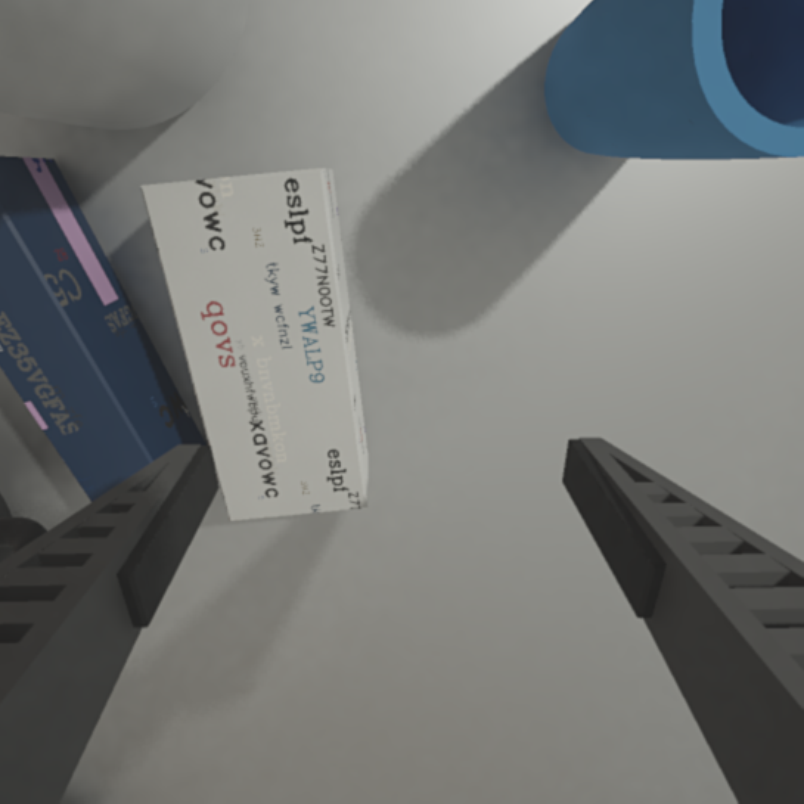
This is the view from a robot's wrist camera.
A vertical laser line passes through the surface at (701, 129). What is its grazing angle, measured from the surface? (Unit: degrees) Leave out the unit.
0
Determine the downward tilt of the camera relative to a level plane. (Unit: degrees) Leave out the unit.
65
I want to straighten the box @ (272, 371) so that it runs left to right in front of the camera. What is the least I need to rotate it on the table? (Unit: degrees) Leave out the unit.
85
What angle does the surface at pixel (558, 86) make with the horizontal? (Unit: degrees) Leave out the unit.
86
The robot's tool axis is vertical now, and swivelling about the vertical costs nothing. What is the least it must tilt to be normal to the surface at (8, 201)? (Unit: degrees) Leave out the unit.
89
